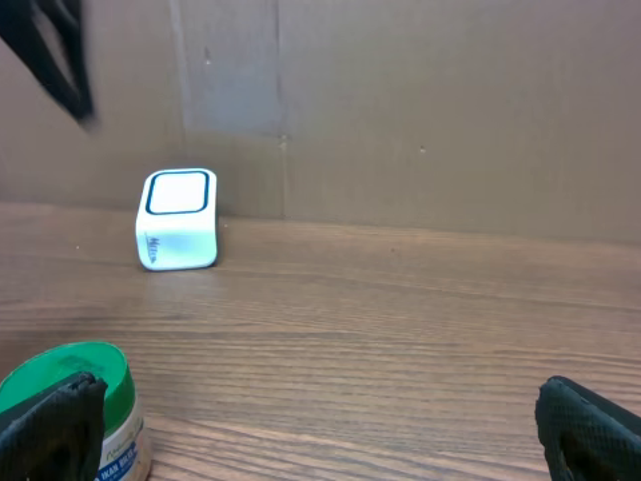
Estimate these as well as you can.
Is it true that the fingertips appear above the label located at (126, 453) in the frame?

Yes.

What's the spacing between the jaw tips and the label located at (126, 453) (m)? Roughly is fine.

It's 0.21 meters.

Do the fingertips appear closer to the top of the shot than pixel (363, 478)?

Yes.

